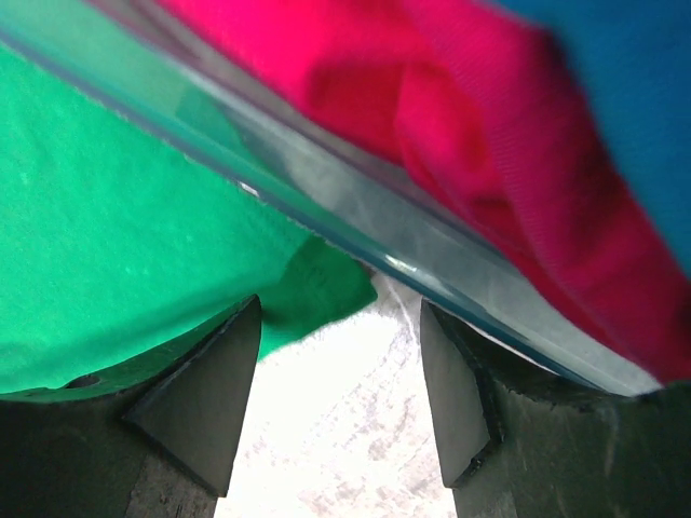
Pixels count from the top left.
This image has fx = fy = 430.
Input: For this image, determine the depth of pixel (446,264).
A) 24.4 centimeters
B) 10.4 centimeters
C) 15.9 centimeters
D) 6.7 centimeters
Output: C
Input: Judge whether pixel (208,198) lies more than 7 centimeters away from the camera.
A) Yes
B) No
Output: A
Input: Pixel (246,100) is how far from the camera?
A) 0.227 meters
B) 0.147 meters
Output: B
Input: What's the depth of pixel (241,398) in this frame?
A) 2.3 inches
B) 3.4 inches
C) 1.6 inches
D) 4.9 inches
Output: D
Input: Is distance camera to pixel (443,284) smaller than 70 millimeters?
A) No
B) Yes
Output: A
